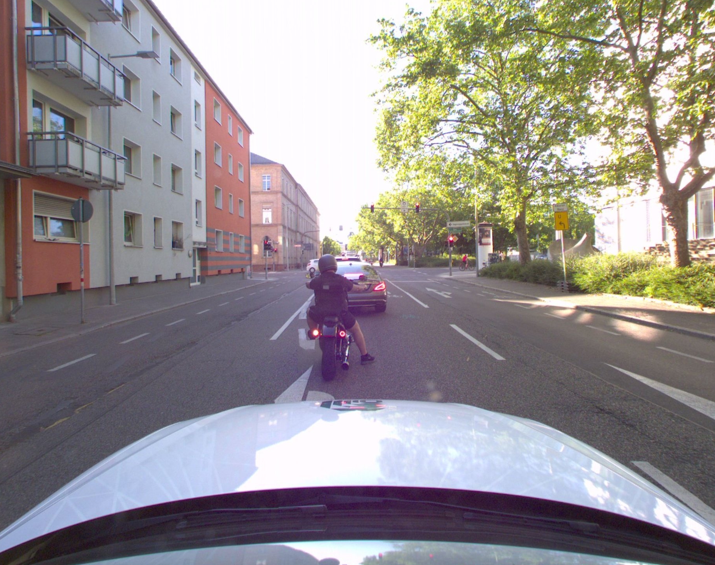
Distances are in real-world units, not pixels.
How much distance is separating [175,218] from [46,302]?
27.1 ft

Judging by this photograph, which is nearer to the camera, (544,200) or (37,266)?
(37,266)

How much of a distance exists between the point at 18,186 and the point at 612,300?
16.9 m

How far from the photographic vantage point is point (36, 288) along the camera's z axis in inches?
394

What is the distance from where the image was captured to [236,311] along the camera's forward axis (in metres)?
11.7

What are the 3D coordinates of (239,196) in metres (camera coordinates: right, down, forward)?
(-9.04, -6.55, 28.37)

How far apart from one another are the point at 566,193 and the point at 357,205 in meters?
55.8

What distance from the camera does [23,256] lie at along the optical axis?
9540 mm

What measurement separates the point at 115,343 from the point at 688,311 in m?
13.2

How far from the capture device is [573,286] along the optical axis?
14.8 m

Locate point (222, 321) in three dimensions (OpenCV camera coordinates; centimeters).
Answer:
(-355, 98, 989)

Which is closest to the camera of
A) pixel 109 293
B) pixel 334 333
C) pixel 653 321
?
pixel 334 333

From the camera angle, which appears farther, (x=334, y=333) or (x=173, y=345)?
(x=173, y=345)

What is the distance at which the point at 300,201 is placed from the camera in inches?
2509

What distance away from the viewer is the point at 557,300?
42.2 feet

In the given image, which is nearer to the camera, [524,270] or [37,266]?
[37,266]

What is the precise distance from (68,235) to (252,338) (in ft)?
29.1

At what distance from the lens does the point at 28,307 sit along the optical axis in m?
9.99

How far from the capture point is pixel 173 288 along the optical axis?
18.1 m

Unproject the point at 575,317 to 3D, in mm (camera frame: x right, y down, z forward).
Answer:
(5503, 843, 9856)

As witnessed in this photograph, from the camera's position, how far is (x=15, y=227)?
925cm

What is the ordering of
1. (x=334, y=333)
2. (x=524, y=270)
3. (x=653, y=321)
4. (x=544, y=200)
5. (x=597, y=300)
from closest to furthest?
(x=334, y=333) < (x=653, y=321) < (x=597, y=300) < (x=524, y=270) < (x=544, y=200)

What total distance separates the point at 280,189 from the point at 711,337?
45454mm
